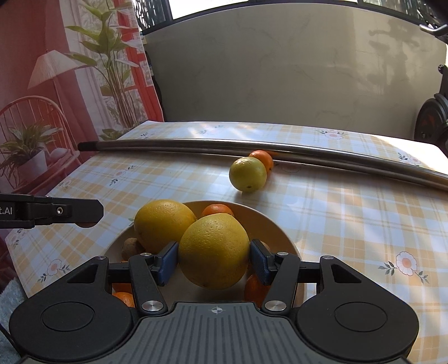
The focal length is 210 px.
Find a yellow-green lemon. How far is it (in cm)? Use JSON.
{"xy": [248, 174], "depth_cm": 25.5}
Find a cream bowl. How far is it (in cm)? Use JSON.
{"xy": [276, 229], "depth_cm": 18.9}
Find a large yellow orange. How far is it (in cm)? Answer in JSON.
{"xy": [214, 250], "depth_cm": 11.8}
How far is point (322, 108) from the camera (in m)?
1.16
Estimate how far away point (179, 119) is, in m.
1.73
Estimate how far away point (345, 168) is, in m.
0.27
